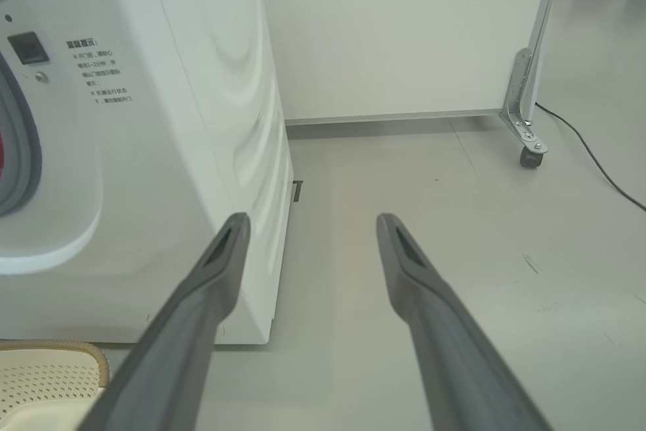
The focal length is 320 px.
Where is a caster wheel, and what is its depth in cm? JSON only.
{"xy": [530, 159], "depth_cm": 78.0}
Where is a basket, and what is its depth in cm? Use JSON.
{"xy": [20, 383], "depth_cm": 47.3}
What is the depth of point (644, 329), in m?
0.48
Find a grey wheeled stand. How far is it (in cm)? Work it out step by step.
Location: (513, 113)
Opposite edges: (513, 66), (529, 167)
Span in pixels = √((529 - 513)² + (167 - 66)²) = 102 px
Actual span ≈ 26.8 cm
Distance = focal length × actual span / span in pixels = 320 × 26.8 / 102 = 84.1 cm
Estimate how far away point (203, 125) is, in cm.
31.2
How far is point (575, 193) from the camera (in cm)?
71.6
